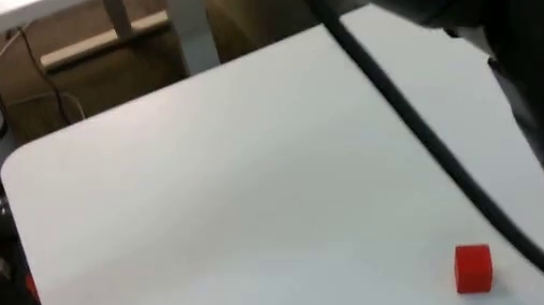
1. To grasp the red block, what opening width is needed? Use a full sentence.
The estimated width of the red block is 3.0 centimeters.
2. Find the distance between the red block and the camera. Use a full sentence.
The depth of the red block is 54.6 centimeters.
3. The red block: how long? Use a full sentence.
Along its longest axis, the red block measures 4.2 centimeters.
